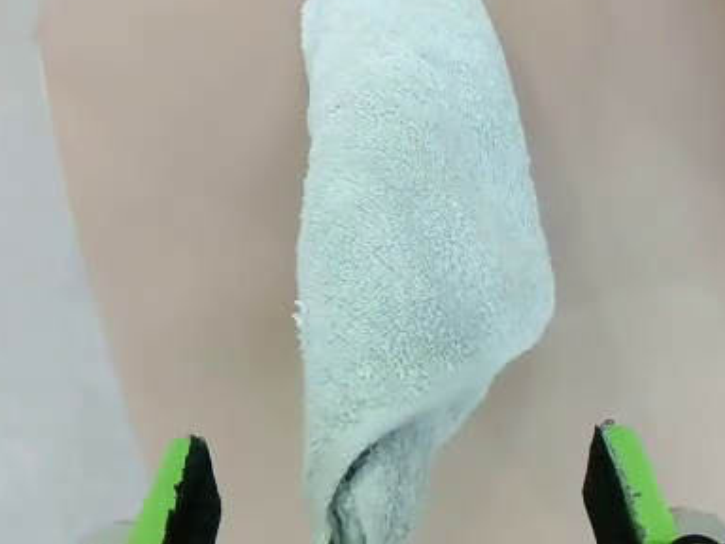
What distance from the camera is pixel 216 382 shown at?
1.167 ft

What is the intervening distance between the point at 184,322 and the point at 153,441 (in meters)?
0.073

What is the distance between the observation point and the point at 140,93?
1.140 feet

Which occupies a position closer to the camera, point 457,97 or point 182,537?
point 182,537

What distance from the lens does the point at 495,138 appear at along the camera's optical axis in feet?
0.807

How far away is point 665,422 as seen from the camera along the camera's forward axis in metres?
0.314

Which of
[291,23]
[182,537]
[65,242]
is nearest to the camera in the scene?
[182,537]

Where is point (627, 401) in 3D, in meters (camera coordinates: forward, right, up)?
(0.317, 0.131, -0.064)

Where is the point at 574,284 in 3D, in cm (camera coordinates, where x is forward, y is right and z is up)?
(31.6, 10.1, -0.6)

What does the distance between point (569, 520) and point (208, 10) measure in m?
0.326

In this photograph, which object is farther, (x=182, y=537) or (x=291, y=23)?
(x=291, y=23)

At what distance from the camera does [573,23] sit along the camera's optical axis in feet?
0.993

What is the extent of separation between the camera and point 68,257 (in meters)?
1.340

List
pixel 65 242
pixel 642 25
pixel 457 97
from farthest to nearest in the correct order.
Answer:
pixel 65 242, pixel 642 25, pixel 457 97

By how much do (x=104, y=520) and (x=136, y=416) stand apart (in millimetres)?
1210

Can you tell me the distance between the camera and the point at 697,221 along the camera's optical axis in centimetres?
30.1

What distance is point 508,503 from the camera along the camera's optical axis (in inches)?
13.13

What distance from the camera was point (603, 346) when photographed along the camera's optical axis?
1.038 feet

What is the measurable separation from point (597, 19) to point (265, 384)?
24.8cm

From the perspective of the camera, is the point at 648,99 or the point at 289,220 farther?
the point at 289,220

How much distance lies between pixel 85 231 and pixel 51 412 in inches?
47.31

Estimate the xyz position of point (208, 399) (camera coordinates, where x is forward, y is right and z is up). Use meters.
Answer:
(0.358, -0.083, -0.068)

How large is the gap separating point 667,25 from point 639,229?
101 millimetres
